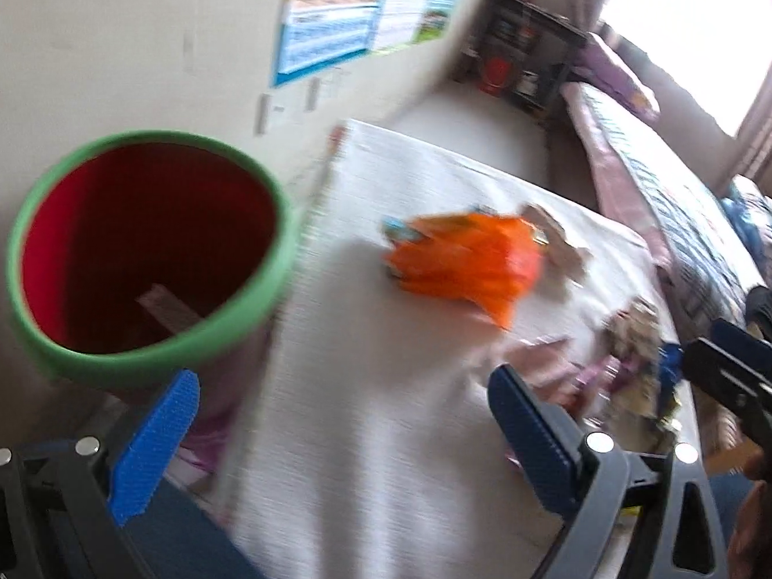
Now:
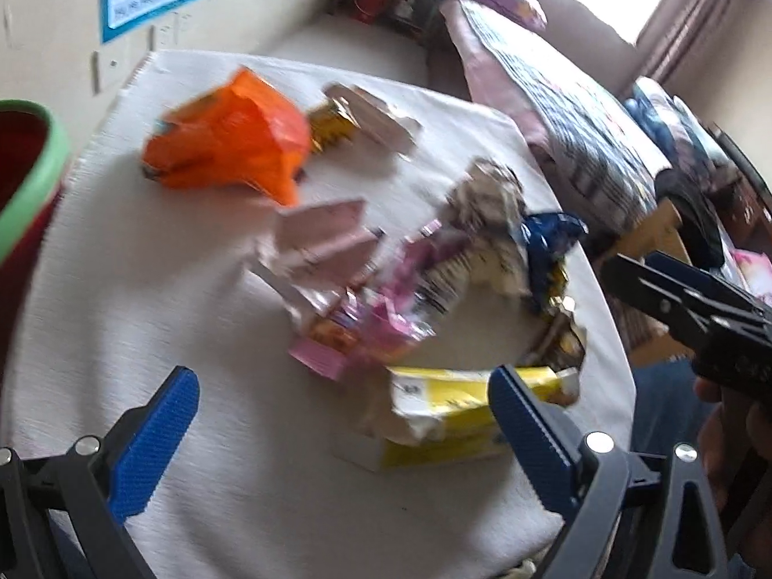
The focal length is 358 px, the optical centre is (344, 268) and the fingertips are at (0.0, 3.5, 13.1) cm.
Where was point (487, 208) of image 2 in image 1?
[641, 346]
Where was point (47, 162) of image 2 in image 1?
[290, 239]
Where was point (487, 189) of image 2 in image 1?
[643, 330]
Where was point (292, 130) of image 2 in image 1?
[525, 266]
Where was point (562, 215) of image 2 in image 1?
[681, 348]
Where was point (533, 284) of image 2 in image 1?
[658, 409]
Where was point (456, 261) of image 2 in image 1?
[618, 391]
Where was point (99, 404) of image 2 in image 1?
[355, 493]
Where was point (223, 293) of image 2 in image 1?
[453, 399]
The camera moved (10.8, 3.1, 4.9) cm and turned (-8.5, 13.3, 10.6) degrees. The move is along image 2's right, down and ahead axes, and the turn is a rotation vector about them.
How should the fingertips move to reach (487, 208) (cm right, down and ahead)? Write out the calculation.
In image 1: (641, 346)
Lens distortion: too large to triangulate
Depth ≈ 24.5 cm
Right of the camera ≈ 10.5 cm
Down from the camera ≈ -4.4 cm
From the fingertips = (right, down, depth) - fingertips = (10.5, -4.4, 24.5) - (0.0, 3.5, 13.1) = (10.5, -7.9, 11.4) cm
Between the fingers? no
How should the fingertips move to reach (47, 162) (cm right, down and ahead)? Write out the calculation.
In image 1: (290, 239)
Lens distortion: too large to triangulate
Depth ≈ 17.8 cm
Right of the camera ≈ -20.9 cm
Down from the camera ≈ -7.5 cm
From the fingertips = (right, down, depth) - fingertips = (-20.9, -7.5, 17.8) - (0.0, 3.5, 13.1) = (-20.9, -11.0, 4.7) cm
Between the fingers? no
